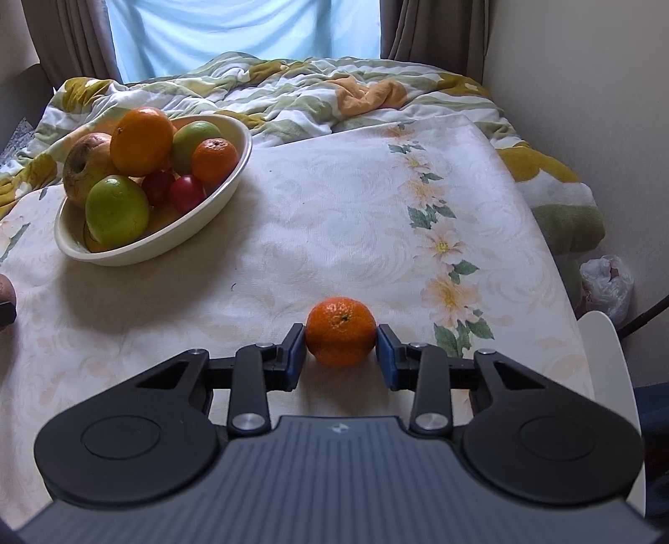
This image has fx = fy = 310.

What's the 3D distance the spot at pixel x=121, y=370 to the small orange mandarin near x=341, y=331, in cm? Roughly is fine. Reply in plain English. ~14 cm
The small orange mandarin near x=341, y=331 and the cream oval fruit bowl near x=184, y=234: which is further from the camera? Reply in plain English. The cream oval fruit bowl is the more distant one.
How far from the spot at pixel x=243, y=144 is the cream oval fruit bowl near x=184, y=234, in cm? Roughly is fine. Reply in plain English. Close to 9 cm.
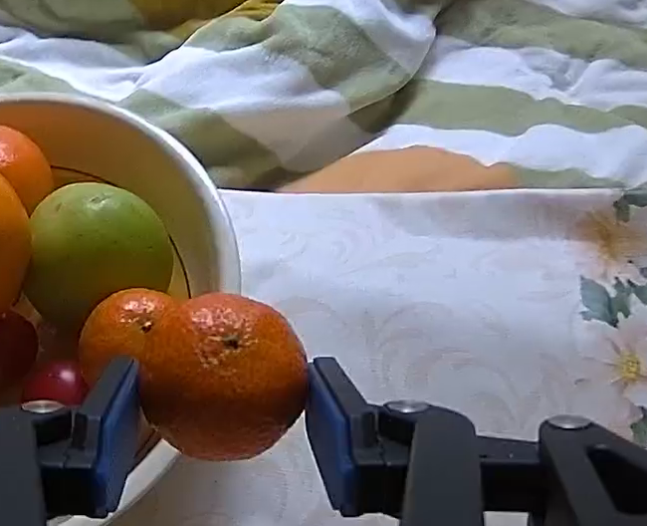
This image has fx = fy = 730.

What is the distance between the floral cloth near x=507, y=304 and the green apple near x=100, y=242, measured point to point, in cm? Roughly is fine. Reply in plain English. About 15 cm.
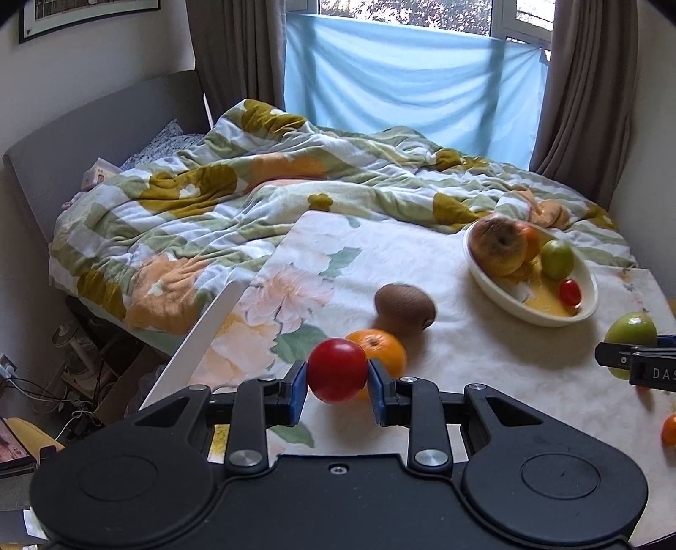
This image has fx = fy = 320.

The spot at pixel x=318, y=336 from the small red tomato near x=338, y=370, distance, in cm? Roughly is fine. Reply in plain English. It comes to 17 cm.
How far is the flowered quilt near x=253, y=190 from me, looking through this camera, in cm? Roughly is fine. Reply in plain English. Estimated at 87 cm.
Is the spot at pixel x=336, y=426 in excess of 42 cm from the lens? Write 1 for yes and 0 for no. 0
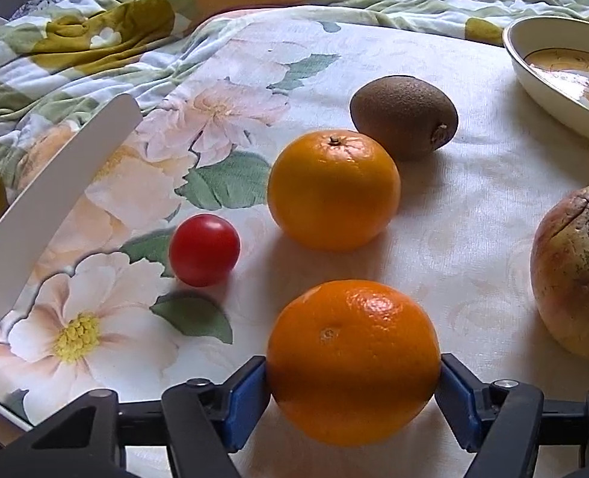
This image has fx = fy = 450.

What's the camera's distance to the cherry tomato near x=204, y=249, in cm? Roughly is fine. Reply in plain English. About 19 cm.
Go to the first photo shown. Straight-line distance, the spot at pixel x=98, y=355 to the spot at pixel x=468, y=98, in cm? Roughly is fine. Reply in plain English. They're about 96 cm apart.
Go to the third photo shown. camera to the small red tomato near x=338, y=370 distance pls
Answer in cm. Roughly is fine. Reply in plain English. Roughly 13 cm from the viewpoint.
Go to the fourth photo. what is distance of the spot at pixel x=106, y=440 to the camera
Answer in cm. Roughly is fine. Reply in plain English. 8 cm.
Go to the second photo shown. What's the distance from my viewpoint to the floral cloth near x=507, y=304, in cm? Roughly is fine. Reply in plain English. It's 27 cm away.
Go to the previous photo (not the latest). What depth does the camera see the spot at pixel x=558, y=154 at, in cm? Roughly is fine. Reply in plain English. That's 107 cm.
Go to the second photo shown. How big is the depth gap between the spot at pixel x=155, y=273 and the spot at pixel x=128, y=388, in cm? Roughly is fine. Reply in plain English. Roughly 11 cm farther from the camera.
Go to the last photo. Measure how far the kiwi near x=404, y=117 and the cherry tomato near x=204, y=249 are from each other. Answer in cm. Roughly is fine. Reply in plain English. It's about 12 cm.
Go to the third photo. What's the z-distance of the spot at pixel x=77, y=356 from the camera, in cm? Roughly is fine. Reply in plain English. 82 cm from the camera.
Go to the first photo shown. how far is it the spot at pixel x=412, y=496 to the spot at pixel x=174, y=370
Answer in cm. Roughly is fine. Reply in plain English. Somewhere around 7 cm.
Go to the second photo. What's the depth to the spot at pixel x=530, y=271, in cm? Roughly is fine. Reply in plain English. The depth is 28 cm.
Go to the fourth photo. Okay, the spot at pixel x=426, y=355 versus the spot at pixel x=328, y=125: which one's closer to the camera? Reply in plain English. The spot at pixel x=426, y=355, by the look of it.
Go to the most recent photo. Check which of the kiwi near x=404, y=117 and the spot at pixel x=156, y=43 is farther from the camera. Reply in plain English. The spot at pixel x=156, y=43 lies farther out.
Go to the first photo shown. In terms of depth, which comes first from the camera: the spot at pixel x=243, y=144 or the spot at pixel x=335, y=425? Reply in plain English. The spot at pixel x=335, y=425, it seems.
